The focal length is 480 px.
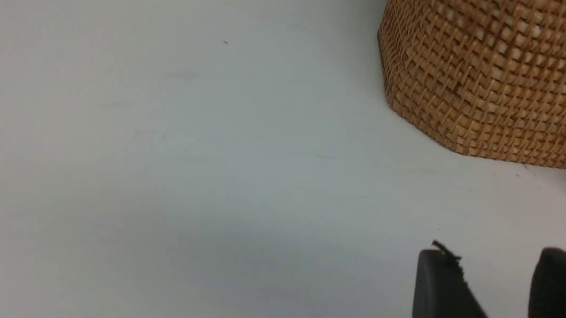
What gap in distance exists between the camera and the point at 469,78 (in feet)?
0.938

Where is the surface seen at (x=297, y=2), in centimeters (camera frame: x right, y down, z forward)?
(1.3, -13.7, 42.4)

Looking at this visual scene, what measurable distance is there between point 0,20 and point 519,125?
345 millimetres

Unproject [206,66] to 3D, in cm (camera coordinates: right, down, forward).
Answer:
(-5.3, -6.4, 33.6)

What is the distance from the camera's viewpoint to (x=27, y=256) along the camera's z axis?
0.217 meters

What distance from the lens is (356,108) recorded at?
33.4 cm

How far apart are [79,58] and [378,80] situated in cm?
20.7

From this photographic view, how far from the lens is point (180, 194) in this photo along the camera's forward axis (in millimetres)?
254

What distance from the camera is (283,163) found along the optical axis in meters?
0.284

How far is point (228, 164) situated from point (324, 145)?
6.3 cm

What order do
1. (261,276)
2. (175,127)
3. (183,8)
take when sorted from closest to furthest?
(261,276), (175,127), (183,8)

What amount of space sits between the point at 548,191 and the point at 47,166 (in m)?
0.299

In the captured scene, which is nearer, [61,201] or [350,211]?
[61,201]

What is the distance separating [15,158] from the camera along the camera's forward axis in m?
0.253

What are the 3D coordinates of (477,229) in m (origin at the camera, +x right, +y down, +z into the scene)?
(0.112, 0.041, 0.275)

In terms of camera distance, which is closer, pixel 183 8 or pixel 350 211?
pixel 350 211

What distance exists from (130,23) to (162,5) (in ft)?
0.122

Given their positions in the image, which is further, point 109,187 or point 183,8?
point 183,8

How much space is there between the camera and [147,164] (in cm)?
26.5

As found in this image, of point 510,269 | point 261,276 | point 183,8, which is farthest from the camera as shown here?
point 183,8

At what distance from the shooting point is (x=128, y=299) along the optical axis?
21.0 cm

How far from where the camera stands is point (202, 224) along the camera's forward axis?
0.244 meters

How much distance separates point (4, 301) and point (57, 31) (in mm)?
198
